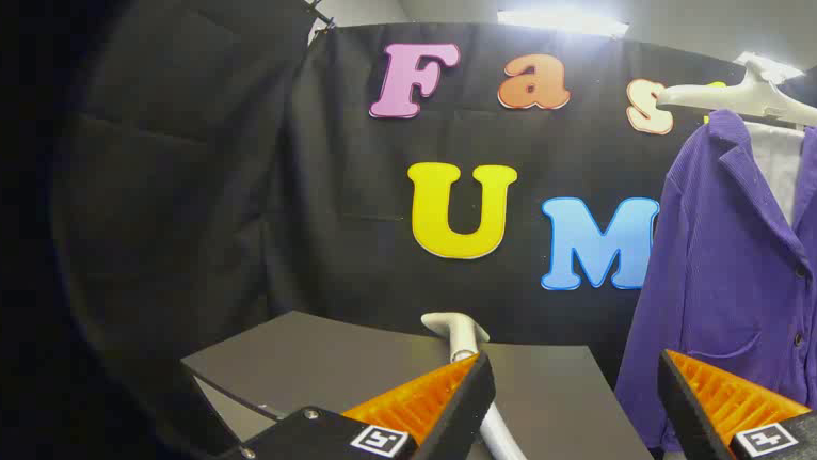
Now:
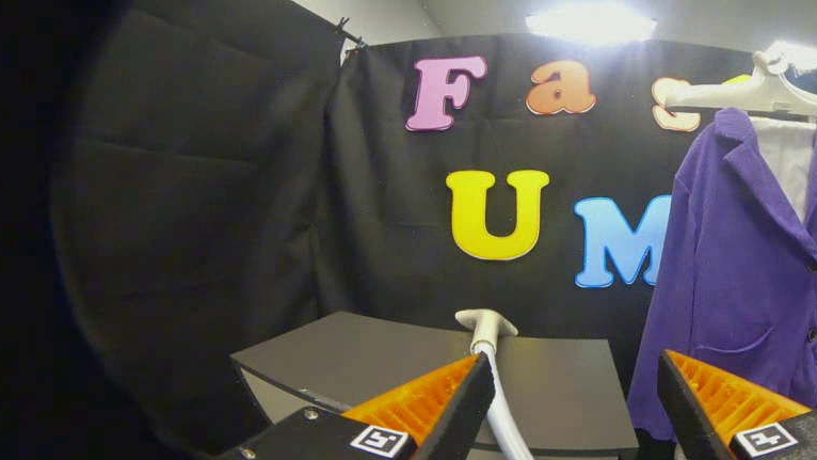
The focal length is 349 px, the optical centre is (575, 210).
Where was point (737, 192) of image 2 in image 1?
[730, 195]
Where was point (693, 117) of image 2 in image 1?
[667, 120]
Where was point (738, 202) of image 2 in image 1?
[731, 205]
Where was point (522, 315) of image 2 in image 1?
[487, 318]
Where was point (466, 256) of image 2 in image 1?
[426, 254]
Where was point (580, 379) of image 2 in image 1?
[569, 389]
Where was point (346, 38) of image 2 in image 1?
[316, 18]
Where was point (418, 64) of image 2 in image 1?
[388, 48]
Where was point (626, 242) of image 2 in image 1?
[595, 244]
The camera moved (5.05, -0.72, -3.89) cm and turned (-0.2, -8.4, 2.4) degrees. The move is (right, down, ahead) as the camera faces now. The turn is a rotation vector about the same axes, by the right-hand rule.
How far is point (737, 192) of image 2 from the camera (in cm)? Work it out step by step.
In image 1: (730, 195)
Lens distortion: too large to triangulate
Depth ≈ 45.8 cm
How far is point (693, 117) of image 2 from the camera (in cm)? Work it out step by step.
In image 1: (667, 120)
Lens distortion: too large to triangulate
Depth ≈ 110.8 cm
